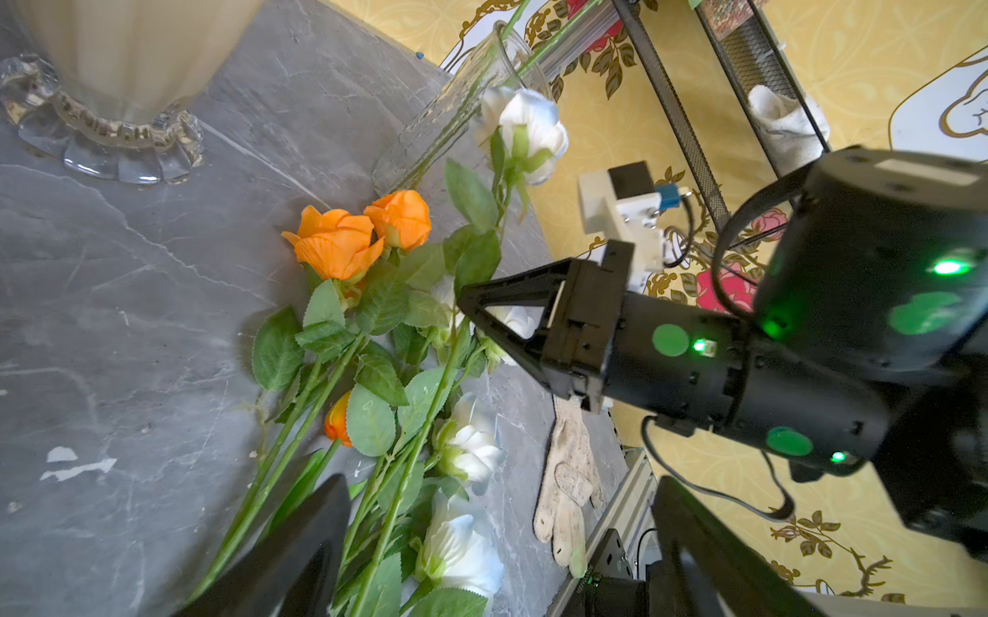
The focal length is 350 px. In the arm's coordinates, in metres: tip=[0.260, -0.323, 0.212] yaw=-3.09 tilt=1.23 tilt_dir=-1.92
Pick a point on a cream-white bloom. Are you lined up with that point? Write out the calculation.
Cream-white bloom: at (458, 556)
Going straight down, the gripper lands at: (257, 518)
Error right in the image ≈ 0.124 m
Error up in the image ≈ -0.019 m
Image right, in the arm's axes = (cos(yaw), sin(yaw)) = (cos(-3.09), sin(-3.09)) = (-0.999, -0.052)
Image up, in the arm's axes = (-sin(yaw), cos(yaw)) = (0.052, -0.999)
Move = error right × image right + error up × image up = 0.124 × (-0.999, -0.052) + (-0.019) × (0.052, -0.999) = (-0.125, 0.013) m
Target = tip + move = (0.260, -0.323) + (-0.125, 0.013) = (0.135, -0.310) m
Length of the move = √((-0.125)² + 0.013²) = 0.126 m
Lined up (within 0.02 m)? 0.126 ≥ 0.02, so no
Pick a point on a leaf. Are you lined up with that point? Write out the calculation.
Leaf: at (276, 356)
Going straight down, the gripper lands at: (257, 518)
Error right in the image ≈ -0.019 m (measured in the arm's xy plane; from this camera angle, the point appears right of the landing spot)
Error up in the image ≈ 0.092 m
Image right, in the arm's axes = (cos(yaw), sin(yaw)) = (cos(-3.09), sin(-3.09)) = (-0.999, -0.052)
Image up, in the arm's axes = (-sin(yaw), cos(yaw)) = (0.052, -0.999)
Move = error right × image right + error up × image up = -0.019 × (-0.999, -0.052) + 0.092 × (0.052, -0.999) = (0.024, -0.091) m
Target = tip + move = (0.260, -0.323) + (0.024, -0.091) = (0.284, -0.414) m
Length of the move = √(0.024² + (-0.091)²) = 0.094 m
Lined up (within 0.02 m)? 0.094 ≥ 0.02, so no
